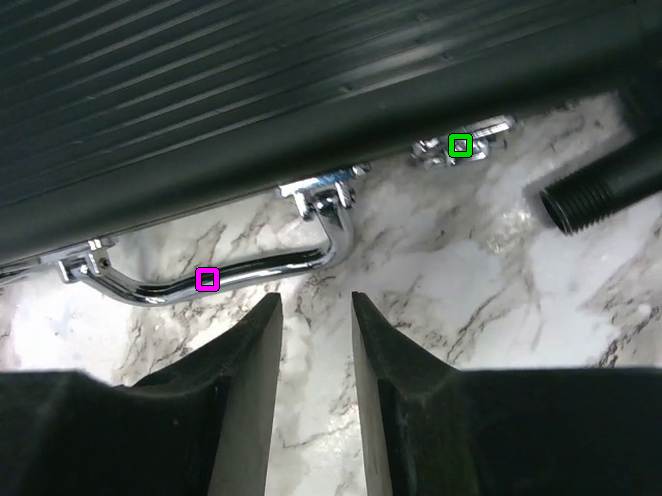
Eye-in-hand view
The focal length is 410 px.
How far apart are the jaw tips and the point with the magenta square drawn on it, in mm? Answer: 62 mm
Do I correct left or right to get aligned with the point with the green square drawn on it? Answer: Right
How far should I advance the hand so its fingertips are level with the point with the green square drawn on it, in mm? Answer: 14 mm
